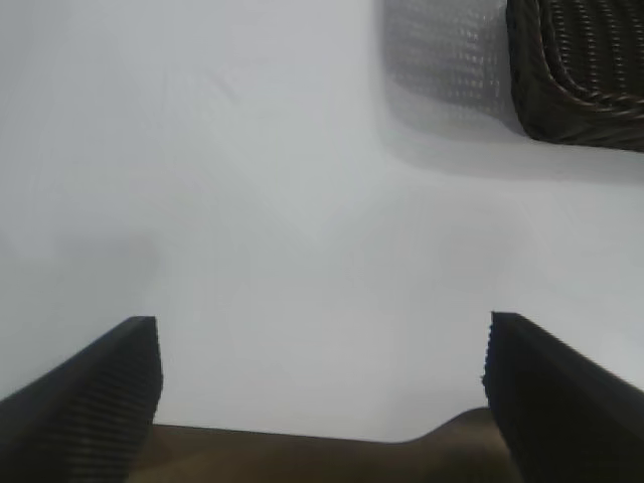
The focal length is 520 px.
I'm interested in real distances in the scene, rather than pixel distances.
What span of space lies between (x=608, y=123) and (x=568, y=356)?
22.8 cm

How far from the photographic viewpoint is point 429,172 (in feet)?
1.189

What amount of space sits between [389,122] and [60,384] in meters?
0.319

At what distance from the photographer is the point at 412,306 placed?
328mm

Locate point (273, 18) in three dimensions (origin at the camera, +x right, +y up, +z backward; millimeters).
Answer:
(-42, 161, -401)

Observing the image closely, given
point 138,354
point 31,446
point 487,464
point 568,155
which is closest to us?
point 31,446

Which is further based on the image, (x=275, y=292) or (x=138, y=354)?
(x=275, y=292)

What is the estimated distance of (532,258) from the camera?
344 millimetres

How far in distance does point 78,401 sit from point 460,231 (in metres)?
0.295

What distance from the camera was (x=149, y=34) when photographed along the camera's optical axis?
15.32 inches

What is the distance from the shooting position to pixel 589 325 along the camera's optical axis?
0.330 metres

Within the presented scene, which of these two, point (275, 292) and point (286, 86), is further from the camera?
point (286, 86)

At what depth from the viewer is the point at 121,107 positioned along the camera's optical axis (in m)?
0.366

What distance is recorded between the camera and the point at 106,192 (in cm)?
34.2

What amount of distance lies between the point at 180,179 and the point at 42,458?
29.0 centimetres

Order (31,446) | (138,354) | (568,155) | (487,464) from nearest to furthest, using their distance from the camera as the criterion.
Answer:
(31,446) < (138,354) < (487,464) < (568,155)

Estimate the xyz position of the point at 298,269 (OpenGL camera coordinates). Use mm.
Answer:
(-19, -26, -332)

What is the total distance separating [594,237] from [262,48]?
0.890 feet

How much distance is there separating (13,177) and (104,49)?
113 mm

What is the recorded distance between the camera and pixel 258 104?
0.374 m

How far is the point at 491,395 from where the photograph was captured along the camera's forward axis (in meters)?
0.122

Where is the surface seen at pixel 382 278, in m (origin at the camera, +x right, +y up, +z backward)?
(0.035, -0.032, -0.334)

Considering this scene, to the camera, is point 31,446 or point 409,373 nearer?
point 31,446
